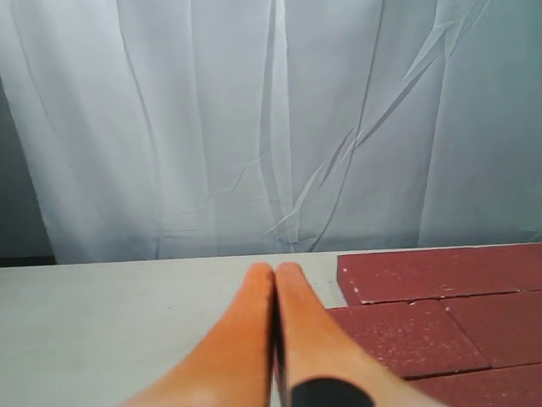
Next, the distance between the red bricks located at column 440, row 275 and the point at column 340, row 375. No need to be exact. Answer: 0.64m
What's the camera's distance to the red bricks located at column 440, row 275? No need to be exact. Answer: 0.64m
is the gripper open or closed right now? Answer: it looks closed, with the two fingers together at the tips.
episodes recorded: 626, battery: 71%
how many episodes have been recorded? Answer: 626 episodes
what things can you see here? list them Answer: orange gripper fingers, dark red brick-like blocks, a pale tabletop and a wrinkled light grey curtain.
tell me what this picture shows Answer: an orange gripper points out over a pale table with dark red brick-like blocks on the right and a creased greyish-white sheet hanging behind.
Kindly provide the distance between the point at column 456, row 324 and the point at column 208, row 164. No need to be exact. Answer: 0.45m
